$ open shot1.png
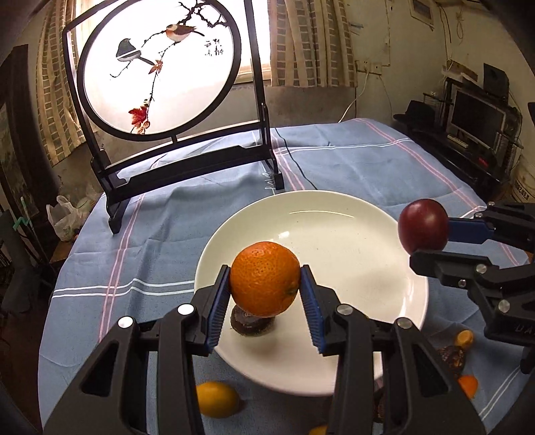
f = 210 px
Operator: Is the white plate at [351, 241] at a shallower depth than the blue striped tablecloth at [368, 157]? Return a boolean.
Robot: True
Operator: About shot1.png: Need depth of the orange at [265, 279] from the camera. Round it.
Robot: The orange at [265, 279] sits about 10 centimeters away.
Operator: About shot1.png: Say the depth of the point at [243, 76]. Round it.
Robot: Looks like 83 centimeters.
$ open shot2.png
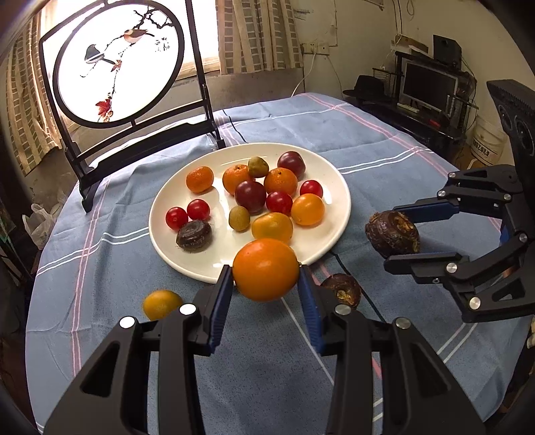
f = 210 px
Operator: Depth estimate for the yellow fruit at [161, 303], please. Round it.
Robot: Estimated at 16 centimeters.
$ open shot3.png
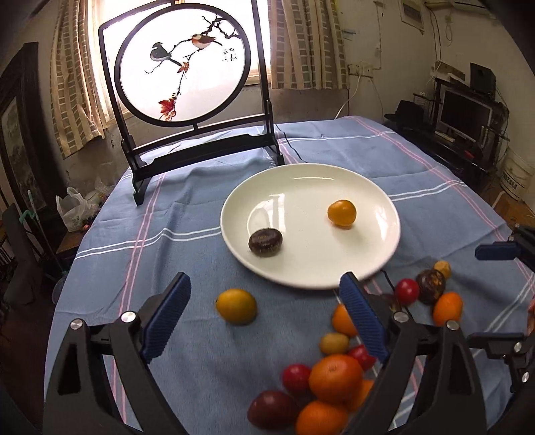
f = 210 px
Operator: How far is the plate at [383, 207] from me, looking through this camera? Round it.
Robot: Estimated at 28 centimeters.
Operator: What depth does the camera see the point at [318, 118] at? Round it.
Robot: Roughly 112 centimeters from the viewpoint.
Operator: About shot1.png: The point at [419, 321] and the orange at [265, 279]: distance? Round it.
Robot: That's roughly 16 centimeters.
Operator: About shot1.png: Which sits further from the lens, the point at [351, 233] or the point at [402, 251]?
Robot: The point at [351, 233] is the more distant one.
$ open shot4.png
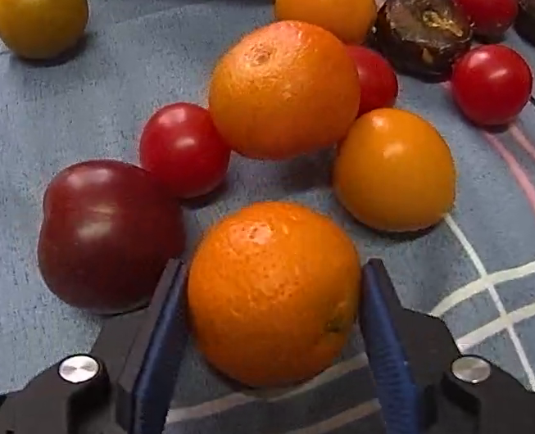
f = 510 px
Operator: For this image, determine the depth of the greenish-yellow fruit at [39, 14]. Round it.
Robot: I'd estimate 17 centimeters.
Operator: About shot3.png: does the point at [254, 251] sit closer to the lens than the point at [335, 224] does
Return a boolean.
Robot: True
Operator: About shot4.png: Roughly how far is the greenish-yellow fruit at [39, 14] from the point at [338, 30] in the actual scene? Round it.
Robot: Roughly 11 centimeters.
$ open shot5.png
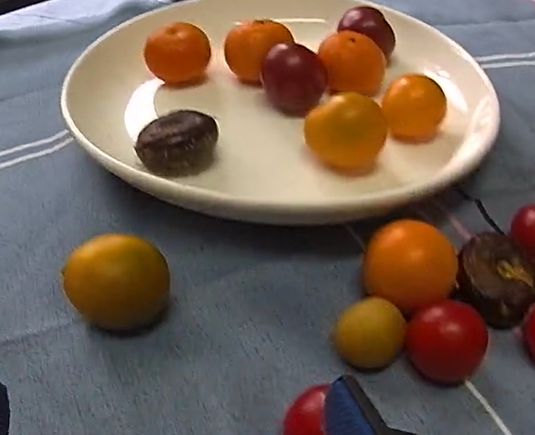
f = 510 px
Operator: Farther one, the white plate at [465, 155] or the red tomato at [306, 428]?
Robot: Looks like the white plate.
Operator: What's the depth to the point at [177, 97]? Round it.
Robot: I'd say 31 centimeters.
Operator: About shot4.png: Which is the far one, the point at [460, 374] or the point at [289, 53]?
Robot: The more distant is the point at [289, 53].
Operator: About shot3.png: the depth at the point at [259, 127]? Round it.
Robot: Approximately 65 centimeters.
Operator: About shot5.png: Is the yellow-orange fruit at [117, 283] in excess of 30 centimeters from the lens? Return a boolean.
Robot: False
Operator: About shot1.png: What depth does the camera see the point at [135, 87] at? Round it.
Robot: Looks like 24 centimeters.
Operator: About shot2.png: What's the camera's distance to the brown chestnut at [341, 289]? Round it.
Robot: It's roughly 16 centimeters from the lens.
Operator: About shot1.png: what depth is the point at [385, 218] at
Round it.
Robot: Depth: 24 centimeters.
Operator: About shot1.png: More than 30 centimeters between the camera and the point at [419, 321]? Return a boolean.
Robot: False
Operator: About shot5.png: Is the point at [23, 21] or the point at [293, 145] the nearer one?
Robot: the point at [293, 145]
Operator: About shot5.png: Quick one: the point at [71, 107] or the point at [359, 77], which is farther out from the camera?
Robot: It would be the point at [359, 77].
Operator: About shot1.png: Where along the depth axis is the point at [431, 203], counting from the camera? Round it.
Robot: 10 centimeters or so.
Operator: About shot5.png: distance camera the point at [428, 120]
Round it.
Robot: 27 centimeters.
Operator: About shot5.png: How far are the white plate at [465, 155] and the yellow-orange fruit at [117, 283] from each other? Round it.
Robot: ~17 centimeters
